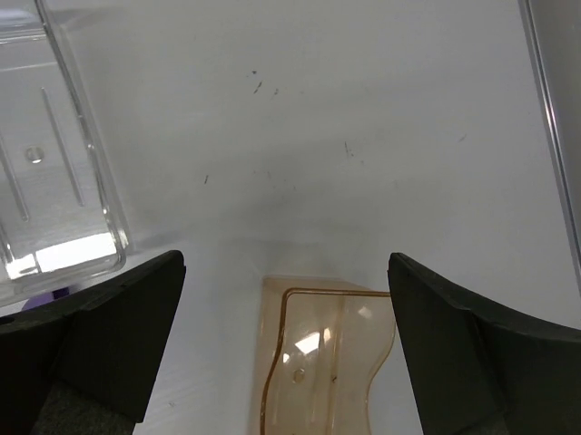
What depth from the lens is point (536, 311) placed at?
366 mm

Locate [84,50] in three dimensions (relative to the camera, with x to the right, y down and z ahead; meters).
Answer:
(-0.140, -0.108, 0.230)

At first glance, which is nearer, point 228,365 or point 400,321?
point 400,321

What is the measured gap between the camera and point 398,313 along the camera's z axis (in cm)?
13.5

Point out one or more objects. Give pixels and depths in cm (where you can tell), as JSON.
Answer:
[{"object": "clear tray", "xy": [54, 163]}, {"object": "tan tray", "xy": [327, 362], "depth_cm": 28.7}]

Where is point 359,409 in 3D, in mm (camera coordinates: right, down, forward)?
(51, 163, 296)

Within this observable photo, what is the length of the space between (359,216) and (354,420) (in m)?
0.171

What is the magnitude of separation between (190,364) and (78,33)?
0.235 meters

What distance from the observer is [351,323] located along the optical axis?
294 millimetres

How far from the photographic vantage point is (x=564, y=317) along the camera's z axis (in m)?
0.380

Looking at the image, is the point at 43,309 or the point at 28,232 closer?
the point at 43,309

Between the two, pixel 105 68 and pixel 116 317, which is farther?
pixel 105 68

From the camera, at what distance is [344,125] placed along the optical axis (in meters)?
0.293

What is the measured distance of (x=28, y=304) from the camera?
22.0 cm

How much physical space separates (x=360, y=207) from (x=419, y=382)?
0.197 meters

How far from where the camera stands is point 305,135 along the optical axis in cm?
28.1

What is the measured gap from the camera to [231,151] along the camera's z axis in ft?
0.860

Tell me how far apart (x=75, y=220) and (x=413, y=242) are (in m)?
0.261
